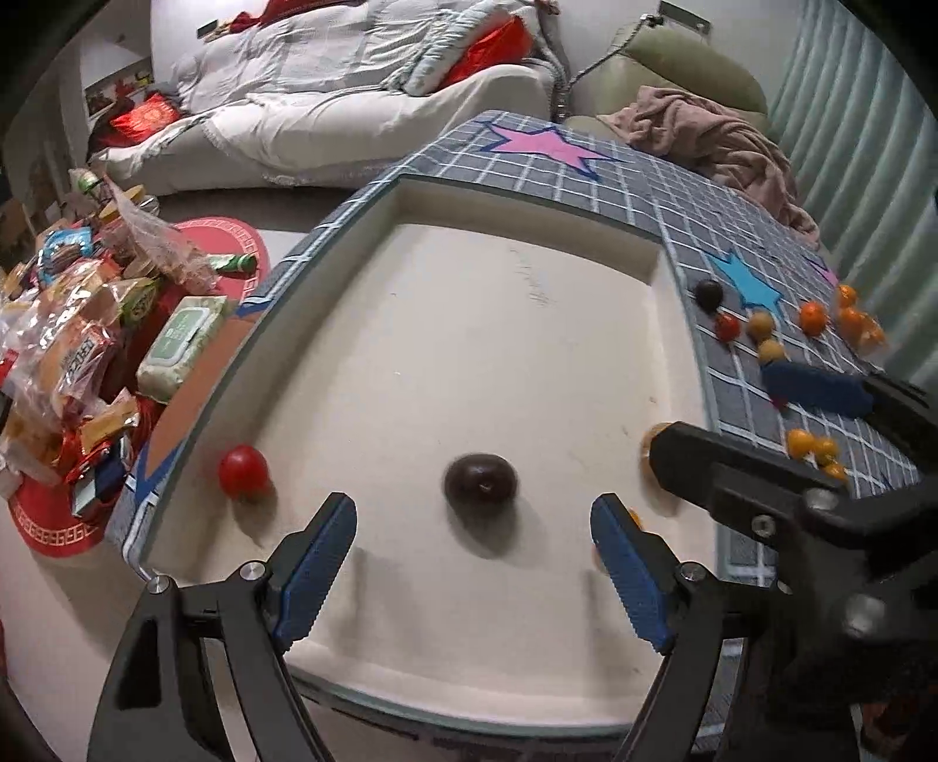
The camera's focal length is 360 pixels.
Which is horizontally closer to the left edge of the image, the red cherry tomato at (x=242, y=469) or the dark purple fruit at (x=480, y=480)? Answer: the red cherry tomato
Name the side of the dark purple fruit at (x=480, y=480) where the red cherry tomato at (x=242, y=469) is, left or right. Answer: left
